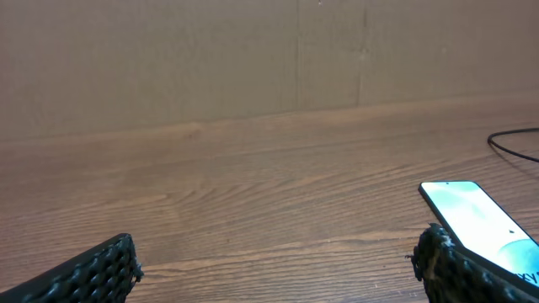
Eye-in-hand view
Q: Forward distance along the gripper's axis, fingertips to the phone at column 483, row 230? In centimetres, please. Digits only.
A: 15.9
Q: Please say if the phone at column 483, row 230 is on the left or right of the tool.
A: right
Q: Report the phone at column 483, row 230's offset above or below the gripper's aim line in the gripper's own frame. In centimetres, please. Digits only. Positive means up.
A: -13.5
